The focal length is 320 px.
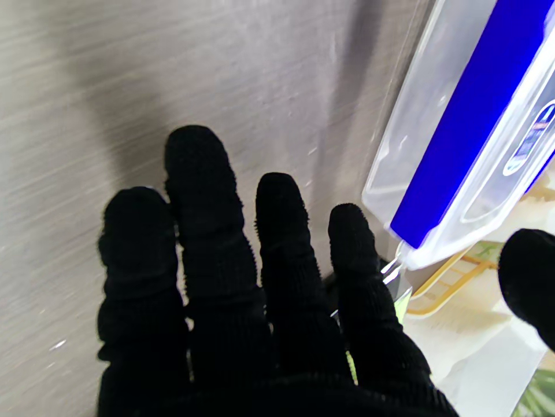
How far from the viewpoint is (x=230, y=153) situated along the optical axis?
0.159m

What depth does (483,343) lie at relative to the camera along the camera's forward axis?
481 mm

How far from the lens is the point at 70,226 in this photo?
0.131 metres

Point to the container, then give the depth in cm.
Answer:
(474, 144), 15.5 cm

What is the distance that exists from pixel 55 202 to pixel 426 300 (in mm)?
584

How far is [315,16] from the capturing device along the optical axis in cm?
14.5

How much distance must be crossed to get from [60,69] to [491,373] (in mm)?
588

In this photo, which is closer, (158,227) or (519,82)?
(158,227)

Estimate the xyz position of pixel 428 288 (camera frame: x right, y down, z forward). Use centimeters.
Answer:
(28.3, 14.9, 57.7)

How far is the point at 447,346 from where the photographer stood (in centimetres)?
48.9

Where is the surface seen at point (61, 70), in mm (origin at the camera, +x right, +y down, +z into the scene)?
(-68, -43, 102)

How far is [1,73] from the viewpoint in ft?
0.311

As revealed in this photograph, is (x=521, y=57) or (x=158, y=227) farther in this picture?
(x=521, y=57)

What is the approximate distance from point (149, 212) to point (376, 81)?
0.546ft

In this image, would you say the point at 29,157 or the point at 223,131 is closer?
the point at 29,157

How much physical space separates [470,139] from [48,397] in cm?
26.1

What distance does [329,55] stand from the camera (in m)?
0.162

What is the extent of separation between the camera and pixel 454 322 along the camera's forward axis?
1.695 feet
